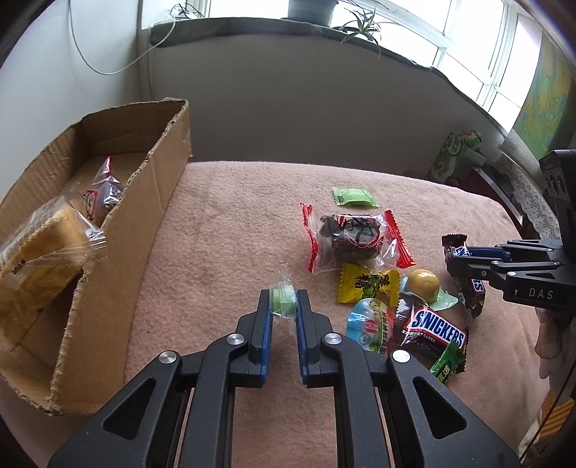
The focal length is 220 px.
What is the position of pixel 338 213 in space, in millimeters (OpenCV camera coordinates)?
(49, -23, 194)

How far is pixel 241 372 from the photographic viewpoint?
64mm

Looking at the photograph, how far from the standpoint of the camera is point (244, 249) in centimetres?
15.6

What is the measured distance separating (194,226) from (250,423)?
140 millimetres

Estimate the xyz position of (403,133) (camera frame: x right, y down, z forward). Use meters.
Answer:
(0.432, -0.385, 0.652)

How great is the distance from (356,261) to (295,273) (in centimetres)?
4.4

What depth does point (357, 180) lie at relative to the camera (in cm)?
23.2

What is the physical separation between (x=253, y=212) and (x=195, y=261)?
0.205 ft

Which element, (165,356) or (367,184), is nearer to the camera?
(165,356)

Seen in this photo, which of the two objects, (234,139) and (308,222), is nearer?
(308,222)

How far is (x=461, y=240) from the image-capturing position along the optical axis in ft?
0.53

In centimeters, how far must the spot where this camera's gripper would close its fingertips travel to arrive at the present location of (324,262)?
3.8

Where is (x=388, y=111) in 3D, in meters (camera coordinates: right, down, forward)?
(0.345, -0.421, 0.581)

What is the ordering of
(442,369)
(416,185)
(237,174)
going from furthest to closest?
1. (416,185)
2. (237,174)
3. (442,369)

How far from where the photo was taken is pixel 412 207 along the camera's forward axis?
22.3 centimetres

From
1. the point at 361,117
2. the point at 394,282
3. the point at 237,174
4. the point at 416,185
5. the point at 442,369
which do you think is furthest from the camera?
the point at 361,117

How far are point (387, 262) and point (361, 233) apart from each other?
0.107 ft

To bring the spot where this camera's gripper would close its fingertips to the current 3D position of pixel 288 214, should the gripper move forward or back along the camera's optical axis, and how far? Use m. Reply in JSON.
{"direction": "forward", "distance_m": 0.053}

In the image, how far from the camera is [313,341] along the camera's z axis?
7.7 cm

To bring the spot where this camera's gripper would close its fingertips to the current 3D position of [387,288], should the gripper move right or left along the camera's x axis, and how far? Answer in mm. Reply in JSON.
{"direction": "right", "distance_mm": 74}

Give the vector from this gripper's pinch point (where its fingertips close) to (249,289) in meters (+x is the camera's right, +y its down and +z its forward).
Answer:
(-0.022, -0.002, 0.008)

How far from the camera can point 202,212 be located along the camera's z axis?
169 millimetres

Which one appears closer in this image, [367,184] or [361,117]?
[367,184]

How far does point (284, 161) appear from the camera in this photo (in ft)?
2.33

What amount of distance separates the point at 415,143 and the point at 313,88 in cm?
46.6

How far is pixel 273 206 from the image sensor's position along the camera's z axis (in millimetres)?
185

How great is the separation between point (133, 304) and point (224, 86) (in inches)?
22.92
